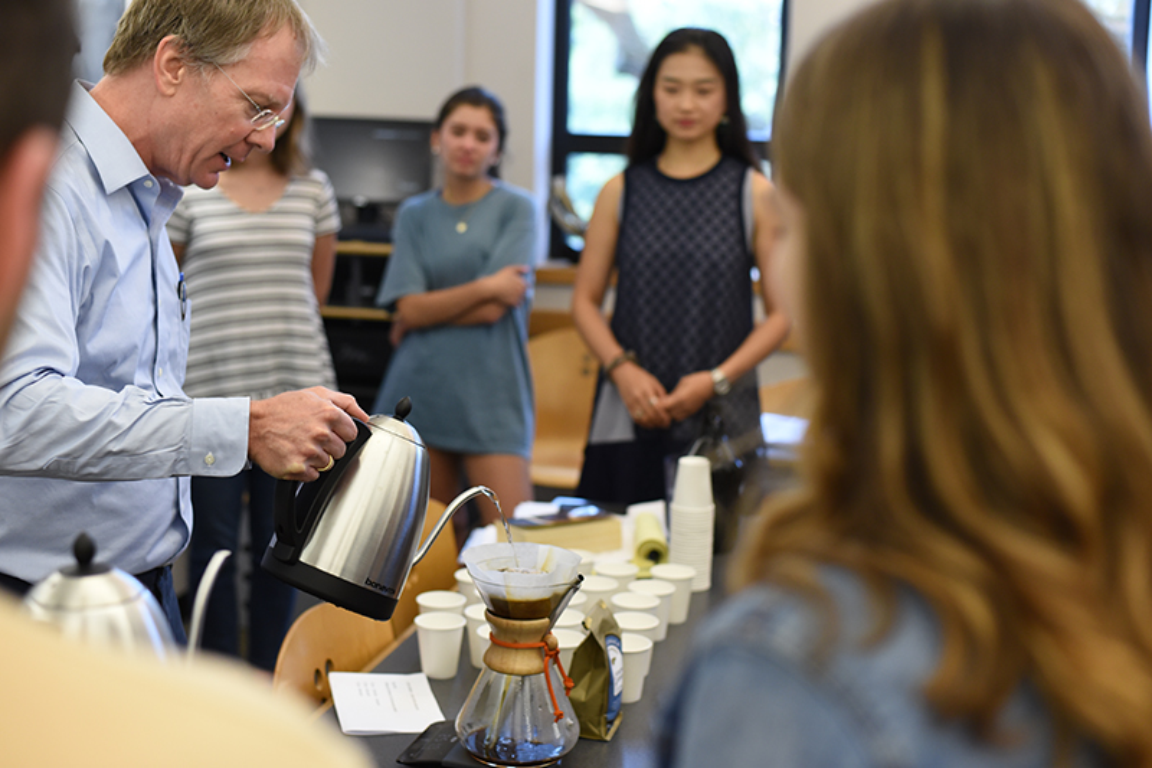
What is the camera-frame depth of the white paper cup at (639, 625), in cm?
150.7
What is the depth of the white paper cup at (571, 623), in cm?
145.8
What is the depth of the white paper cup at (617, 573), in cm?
169.0
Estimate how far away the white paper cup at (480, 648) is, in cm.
143.4
